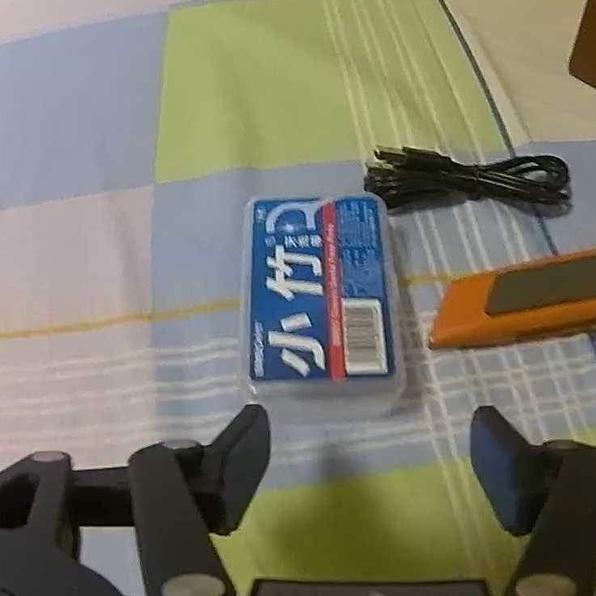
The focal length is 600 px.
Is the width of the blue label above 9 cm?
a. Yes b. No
b. No
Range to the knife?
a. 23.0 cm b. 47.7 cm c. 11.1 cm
a. 23.0 cm
